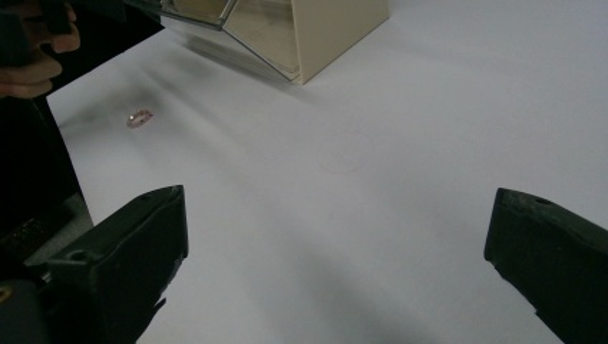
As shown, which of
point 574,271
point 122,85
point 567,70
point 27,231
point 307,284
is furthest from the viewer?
point 27,231

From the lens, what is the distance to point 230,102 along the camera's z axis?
0.30 m

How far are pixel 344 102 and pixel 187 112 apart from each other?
164 millimetres

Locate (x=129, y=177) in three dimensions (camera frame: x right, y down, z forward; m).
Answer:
(-0.152, 0.003, 0.271)

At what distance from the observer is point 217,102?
0.31m

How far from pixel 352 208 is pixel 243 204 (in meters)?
0.07

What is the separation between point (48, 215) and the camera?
49.52 inches

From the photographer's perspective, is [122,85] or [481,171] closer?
[481,171]

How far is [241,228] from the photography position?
19.8 cm

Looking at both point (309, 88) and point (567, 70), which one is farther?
point (309, 88)

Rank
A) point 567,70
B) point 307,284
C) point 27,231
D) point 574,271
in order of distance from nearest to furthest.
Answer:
point 574,271 → point 307,284 → point 567,70 → point 27,231

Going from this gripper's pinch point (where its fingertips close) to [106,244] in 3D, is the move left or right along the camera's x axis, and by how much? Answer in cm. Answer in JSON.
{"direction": "left", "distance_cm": 4.8}

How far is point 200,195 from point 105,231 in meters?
0.17

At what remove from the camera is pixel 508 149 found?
0.18 metres

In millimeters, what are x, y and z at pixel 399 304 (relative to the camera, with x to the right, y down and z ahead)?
(44, 60, 142)

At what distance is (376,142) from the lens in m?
0.21

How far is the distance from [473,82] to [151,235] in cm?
22.9

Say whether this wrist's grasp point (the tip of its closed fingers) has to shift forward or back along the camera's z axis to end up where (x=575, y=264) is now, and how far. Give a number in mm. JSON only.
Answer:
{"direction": "back", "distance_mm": 48}

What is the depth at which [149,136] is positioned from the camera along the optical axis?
1.000 feet

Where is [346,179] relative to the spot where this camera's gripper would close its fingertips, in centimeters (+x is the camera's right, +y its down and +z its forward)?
(1.8, -0.4, 8.5)

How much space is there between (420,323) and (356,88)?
182mm

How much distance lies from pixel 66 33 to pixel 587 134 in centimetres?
41.9

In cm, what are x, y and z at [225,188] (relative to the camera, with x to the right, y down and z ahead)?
(-5.6, 1.1, 22.5)

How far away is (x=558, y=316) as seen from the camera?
7.0 cm

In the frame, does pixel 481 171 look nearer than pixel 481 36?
Yes

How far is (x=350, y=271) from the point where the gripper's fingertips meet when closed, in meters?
0.06

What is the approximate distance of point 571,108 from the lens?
0.591 feet
